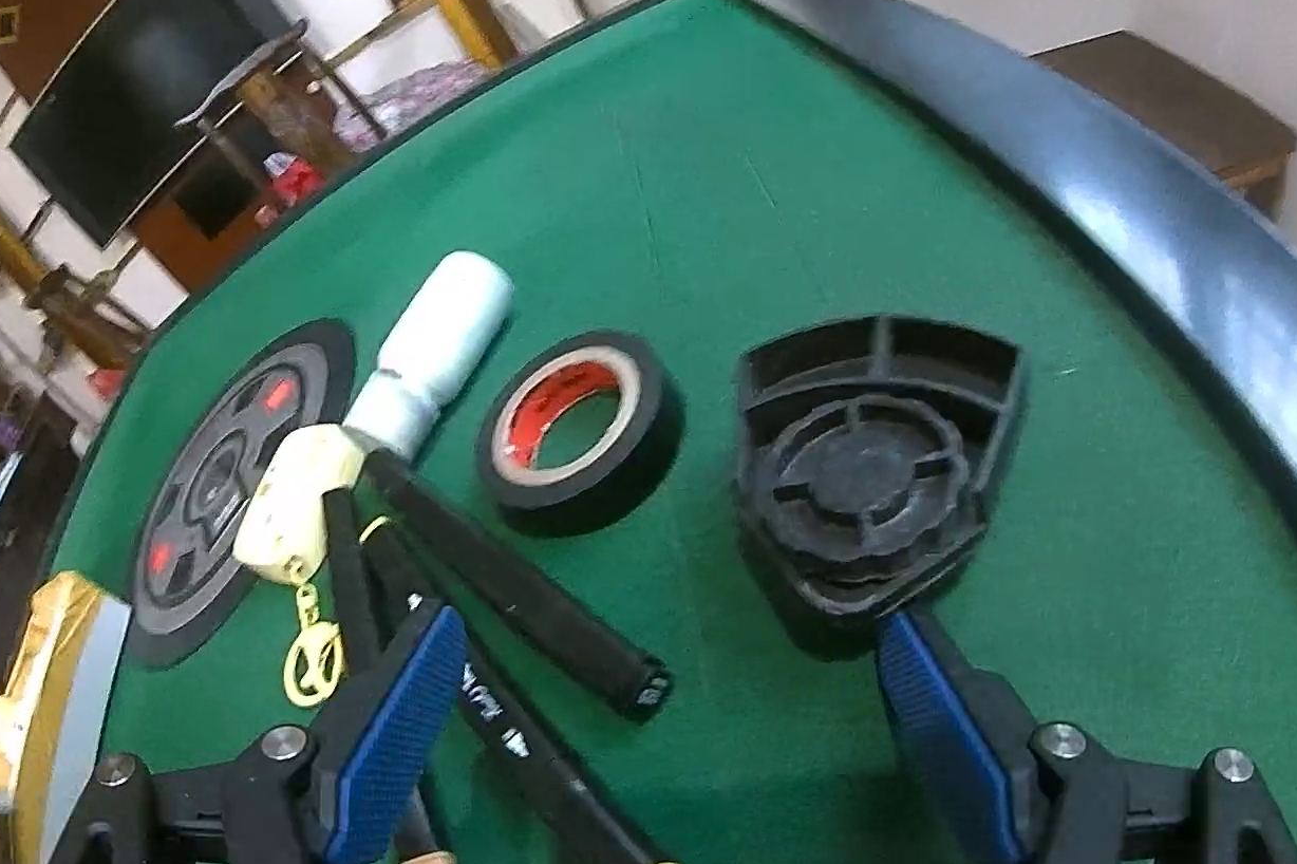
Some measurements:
If you scatter-plot the objects' pixel coordinates on matplotlib's default y-up axes without inverting them, which of the black tape roll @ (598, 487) or the white bottle @ (439, 340) is plotted lower?
[a] the white bottle
[b] the black tape roll
Answer:
[a] the white bottle
With image rows numbered from the top starting at zero, is the row number of the white bottle @ (439, 340) smaller than that of the black tape roll?
[a] no
[b] yes
Answer:
[b] yes
